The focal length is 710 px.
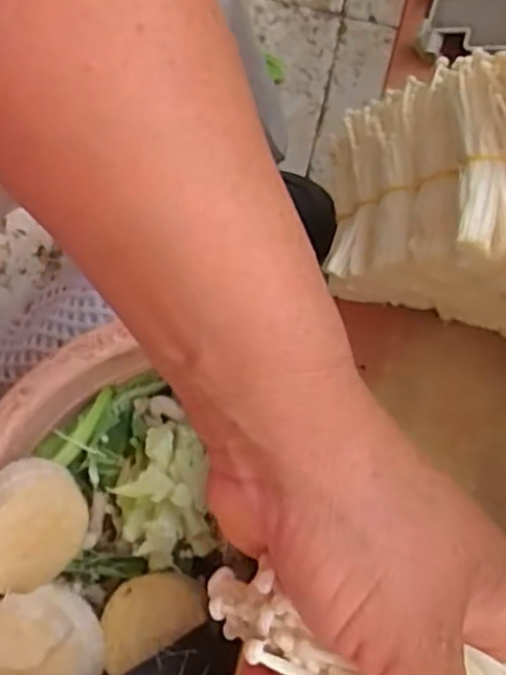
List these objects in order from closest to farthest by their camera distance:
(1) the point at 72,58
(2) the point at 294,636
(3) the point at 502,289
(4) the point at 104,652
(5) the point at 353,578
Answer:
(1) the point at 72,58, (5) the point at 353,578, (2) the point at 294,636, (3) the point at 502,289, (4) the point at 104,652

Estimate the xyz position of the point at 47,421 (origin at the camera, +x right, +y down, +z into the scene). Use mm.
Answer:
(-152, 61, 526)

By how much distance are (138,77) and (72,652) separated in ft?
1.353

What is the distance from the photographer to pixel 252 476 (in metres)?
0.215

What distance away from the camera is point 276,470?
20.8cm

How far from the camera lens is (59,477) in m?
0.506

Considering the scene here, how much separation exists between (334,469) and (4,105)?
5.35 inches

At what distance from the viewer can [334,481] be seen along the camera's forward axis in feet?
0.659

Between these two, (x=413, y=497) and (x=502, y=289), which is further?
(x=502, y=289)

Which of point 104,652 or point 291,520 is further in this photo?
point 104,652

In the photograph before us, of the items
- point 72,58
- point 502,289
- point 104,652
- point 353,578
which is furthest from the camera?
point 104,652

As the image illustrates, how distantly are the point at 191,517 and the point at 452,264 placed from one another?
0.281 meters

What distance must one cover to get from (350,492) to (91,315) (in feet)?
1.308

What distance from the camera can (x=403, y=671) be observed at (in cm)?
19.8

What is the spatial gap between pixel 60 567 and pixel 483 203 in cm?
38.5

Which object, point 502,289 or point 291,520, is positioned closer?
point 291,520

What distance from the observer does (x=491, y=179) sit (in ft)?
0.982

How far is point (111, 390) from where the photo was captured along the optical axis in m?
0.563

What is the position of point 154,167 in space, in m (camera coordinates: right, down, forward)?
(-0.027, -0.046, 0.187)

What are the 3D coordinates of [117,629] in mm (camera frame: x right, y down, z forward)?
(-95, 200, 516)

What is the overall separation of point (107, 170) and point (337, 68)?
618 millimetres

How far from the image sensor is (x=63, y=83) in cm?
18.0

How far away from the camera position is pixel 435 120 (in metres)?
0.346
